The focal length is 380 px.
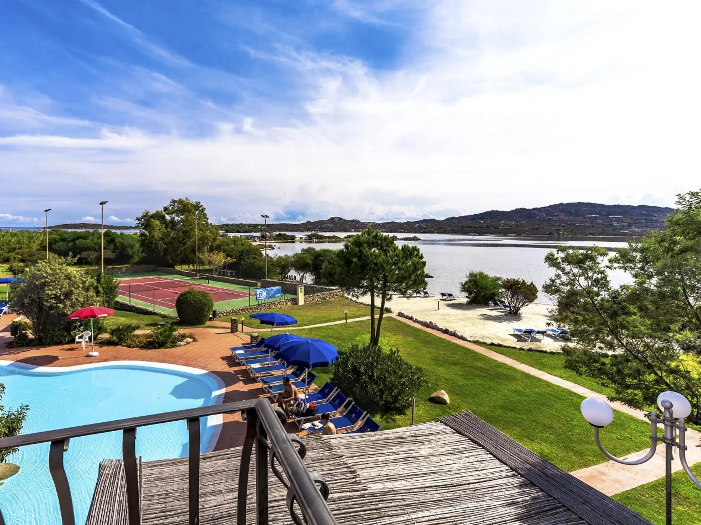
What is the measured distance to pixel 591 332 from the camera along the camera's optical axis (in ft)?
28.6

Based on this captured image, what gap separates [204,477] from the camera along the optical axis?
4182 millimetres

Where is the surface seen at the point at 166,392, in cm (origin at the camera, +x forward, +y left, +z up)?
(1148, 577, -406)

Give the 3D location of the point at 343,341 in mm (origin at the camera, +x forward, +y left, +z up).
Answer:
(17476, 359, -3661)

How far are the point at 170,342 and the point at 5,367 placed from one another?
5330 millimetres

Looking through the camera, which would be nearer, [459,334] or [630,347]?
[630,347]

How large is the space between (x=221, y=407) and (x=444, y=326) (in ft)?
75.0

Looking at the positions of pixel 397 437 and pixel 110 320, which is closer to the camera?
pixel 397 437

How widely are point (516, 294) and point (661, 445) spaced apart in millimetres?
21057

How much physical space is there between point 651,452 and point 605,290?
16.5 feet

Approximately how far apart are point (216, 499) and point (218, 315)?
62.3 feet

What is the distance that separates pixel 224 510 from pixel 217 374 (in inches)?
375

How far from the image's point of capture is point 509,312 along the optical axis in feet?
99.7

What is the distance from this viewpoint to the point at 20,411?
705 centimetres

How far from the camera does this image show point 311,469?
4.66 m

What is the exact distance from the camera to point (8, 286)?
57.1 ft

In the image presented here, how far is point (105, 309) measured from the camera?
1394 centimetres

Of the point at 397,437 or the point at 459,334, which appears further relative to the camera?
the point at 459,334

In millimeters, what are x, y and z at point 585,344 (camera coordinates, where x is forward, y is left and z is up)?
(8779, -5223, -1832)

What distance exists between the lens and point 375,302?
31585 mm

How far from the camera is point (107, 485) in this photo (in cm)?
407

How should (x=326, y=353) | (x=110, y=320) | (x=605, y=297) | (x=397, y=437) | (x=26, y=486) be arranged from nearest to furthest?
(x=397, y=437)
(x=26, y=486)
(x=605, y=297)
(x=326, y=353)
(x=110, y=320)

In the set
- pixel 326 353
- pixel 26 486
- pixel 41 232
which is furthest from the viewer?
pixel 41 232
